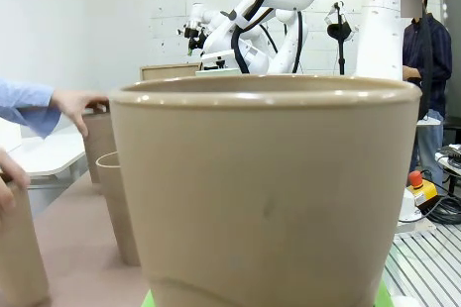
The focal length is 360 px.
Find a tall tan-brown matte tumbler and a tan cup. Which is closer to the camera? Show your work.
Tall tan-brown matte tumbler: pixel (99, 142), depth ≈ 75.9 cm
Tan cup: pixel (110, 174), depth ≈ 46.0 cm
Comparison: 46.0 < 75.9
Closer: tan cup
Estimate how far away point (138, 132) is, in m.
0.07
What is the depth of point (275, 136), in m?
0.06
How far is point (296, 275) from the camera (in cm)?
7.5
